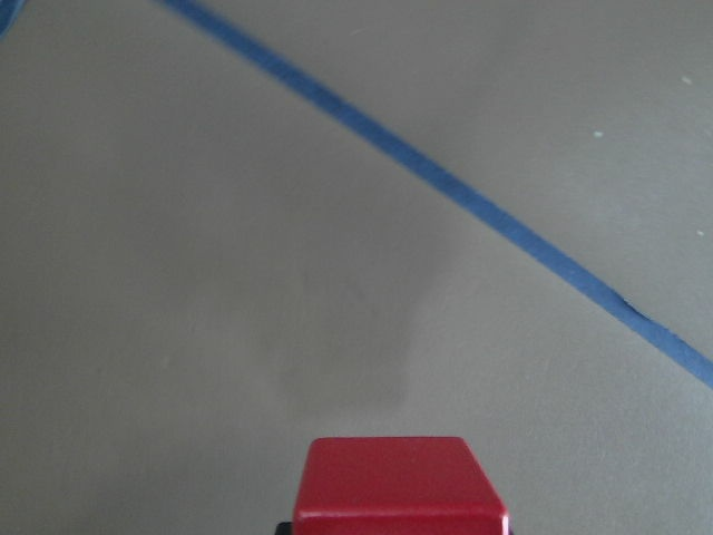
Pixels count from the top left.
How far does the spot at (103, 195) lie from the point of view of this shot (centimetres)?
22.1
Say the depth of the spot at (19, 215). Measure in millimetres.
218
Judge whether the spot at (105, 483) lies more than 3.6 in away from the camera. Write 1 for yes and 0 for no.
1
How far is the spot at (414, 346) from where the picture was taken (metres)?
0.232
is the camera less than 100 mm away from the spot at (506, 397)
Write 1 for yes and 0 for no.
0
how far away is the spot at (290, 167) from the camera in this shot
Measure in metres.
0.227
